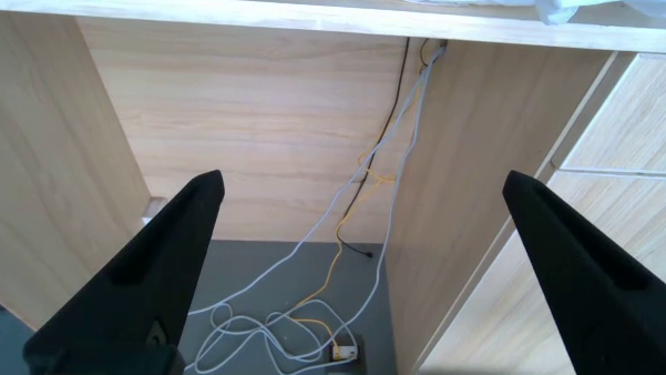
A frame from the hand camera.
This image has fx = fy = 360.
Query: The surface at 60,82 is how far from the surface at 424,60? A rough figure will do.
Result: 724 mm
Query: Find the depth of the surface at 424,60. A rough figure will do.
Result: 780 mm
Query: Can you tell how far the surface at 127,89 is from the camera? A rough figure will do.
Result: 873 mm
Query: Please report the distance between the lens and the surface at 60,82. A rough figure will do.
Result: 732 mm
